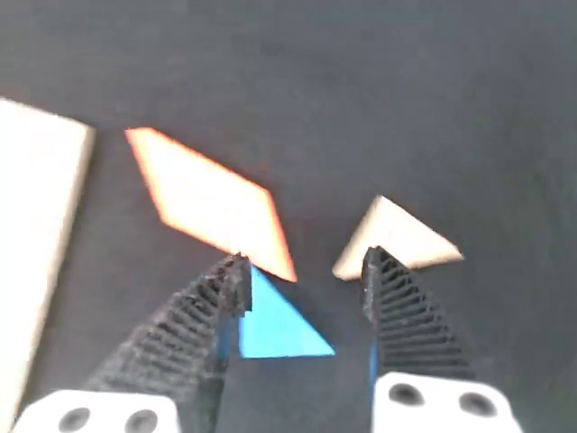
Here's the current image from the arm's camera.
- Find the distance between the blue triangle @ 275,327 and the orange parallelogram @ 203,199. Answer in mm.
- ~55 mm
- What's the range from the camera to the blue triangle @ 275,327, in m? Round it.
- ~0.15 m
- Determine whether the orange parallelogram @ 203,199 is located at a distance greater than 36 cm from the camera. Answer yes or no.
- no
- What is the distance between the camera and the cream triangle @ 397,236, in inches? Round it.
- ~6 in
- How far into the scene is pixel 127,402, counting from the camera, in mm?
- ~72 mm
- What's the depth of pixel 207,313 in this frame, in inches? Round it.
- ~4 in
